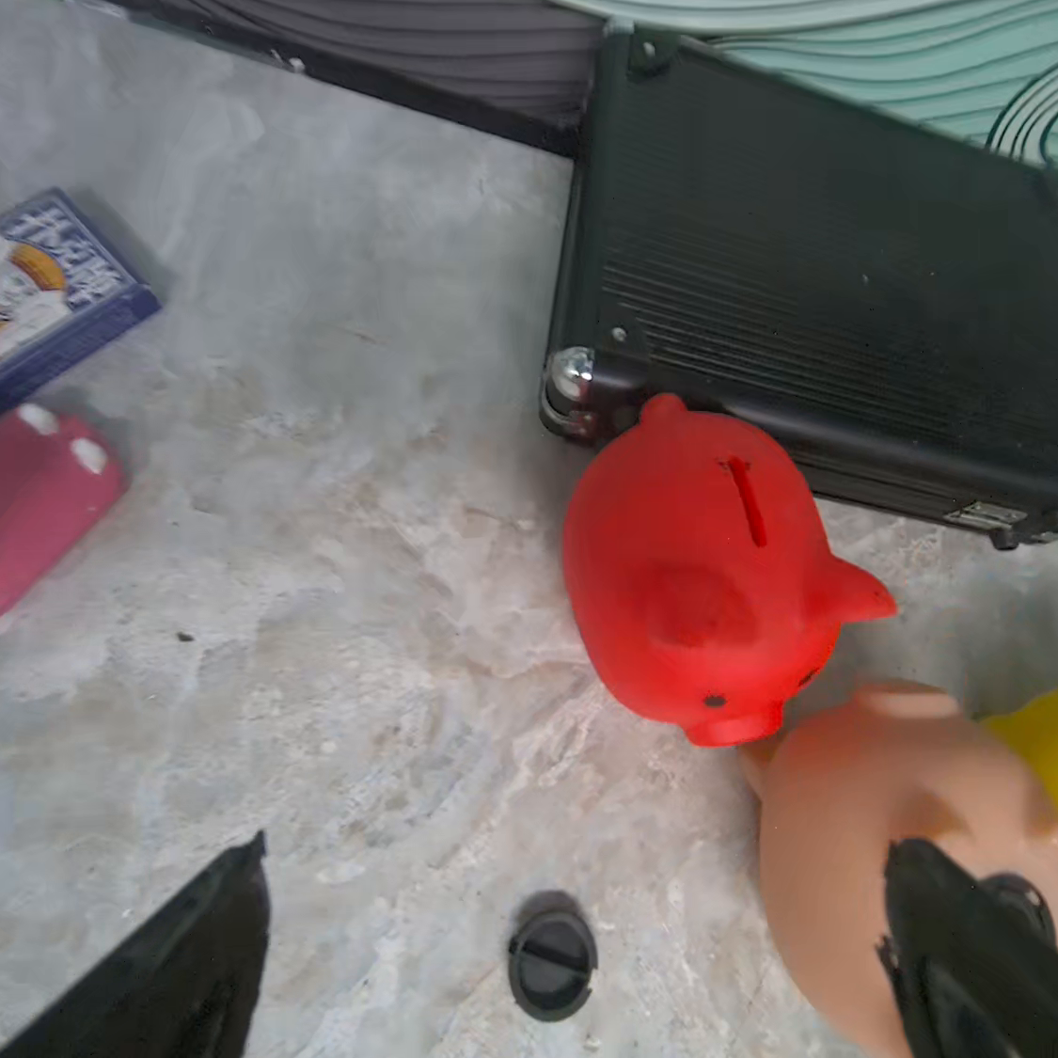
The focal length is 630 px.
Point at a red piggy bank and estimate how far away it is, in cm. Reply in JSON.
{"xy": [715, 597], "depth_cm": 20.7}
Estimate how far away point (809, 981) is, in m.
0.230
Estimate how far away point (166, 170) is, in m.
0.319
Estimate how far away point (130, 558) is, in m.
0.264
